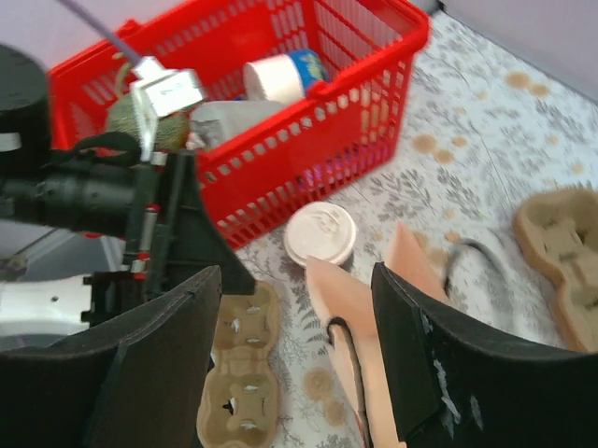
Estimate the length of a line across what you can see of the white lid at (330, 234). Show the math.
Real span ≈ 8.7 cm
Edge pixels: (285, 234), (356, 234)
Apparent span = 356 − 285 = 71 px
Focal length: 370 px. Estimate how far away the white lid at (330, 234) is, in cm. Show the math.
Distance from the camera = focal length × real span ÷ apparent span = 370 × 8.7 ÷ 71 = 45.3 cm
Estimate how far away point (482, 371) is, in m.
0.060
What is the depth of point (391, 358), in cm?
12.0
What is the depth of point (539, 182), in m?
0.530
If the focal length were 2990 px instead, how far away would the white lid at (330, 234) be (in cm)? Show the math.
Distance from the camera = focal length × real span ÷ apparent span = 2990 × 8.7 ÷ 71 = 366.4 cm
